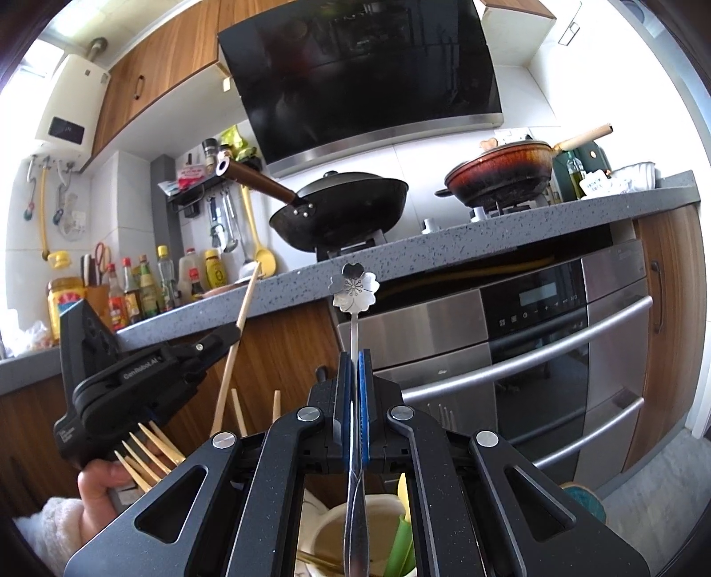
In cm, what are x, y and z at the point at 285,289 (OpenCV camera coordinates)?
(-8.9, -0.5, 34.1)

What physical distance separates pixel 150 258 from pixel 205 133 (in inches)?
22.36

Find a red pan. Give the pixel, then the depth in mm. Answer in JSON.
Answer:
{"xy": [502, 171], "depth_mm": 501}

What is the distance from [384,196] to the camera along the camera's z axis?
1.859 feet

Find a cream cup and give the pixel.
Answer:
(329,533)

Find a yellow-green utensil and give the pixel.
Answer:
[402, 524]

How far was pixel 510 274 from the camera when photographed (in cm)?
35.4

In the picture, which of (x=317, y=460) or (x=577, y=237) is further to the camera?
(x=577, y=237)

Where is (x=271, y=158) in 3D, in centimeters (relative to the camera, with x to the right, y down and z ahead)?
(-29.6, -47.2, 84.4)

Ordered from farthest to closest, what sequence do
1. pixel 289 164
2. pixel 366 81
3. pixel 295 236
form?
pixel 289 164
pixel 366 81
pixel 295 236

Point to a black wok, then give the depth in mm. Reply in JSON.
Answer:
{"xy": [342, 209], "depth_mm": 542}

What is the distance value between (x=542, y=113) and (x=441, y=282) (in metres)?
1.06

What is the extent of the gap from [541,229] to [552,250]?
0.15 m

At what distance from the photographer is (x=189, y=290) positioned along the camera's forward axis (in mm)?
830

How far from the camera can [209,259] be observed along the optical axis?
91.0 cm

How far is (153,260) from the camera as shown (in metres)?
0.89

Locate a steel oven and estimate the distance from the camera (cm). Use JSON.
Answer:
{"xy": [533, 337], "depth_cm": 33.8}

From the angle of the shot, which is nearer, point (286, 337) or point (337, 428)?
point (337, 428)

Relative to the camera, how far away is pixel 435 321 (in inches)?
13.87

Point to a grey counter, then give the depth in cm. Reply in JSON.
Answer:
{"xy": [489, 227], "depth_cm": 30.7}

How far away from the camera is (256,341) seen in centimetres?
38.2

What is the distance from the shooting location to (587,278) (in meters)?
0.32

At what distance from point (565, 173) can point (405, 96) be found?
1.971 feet
